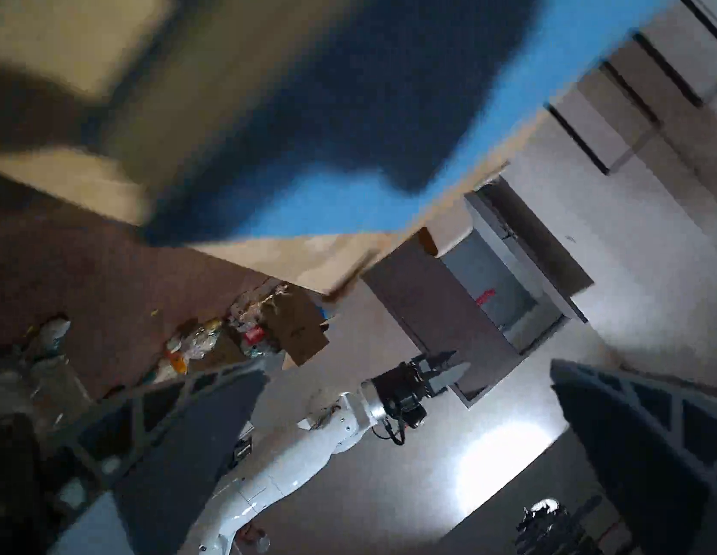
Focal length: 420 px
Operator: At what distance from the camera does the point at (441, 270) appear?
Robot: It's 437.2cm away.
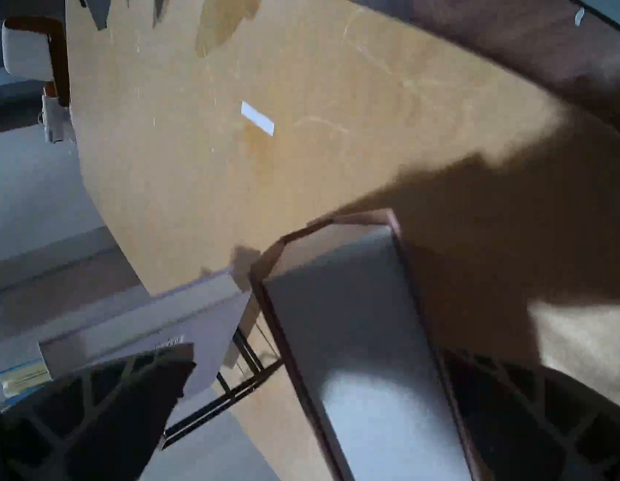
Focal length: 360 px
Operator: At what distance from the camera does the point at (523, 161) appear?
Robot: It's 15.7cm away.
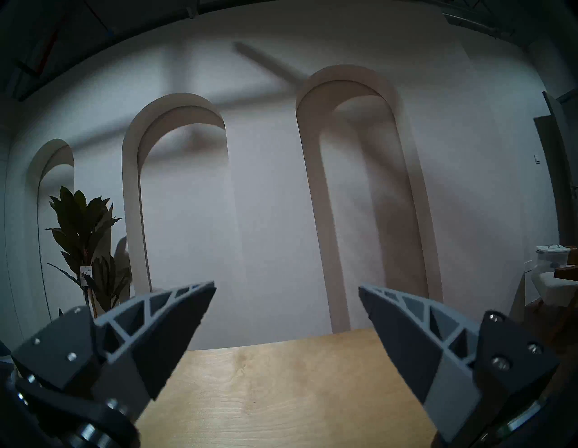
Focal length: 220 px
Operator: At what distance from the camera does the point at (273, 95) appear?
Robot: It's 147.0cm away.
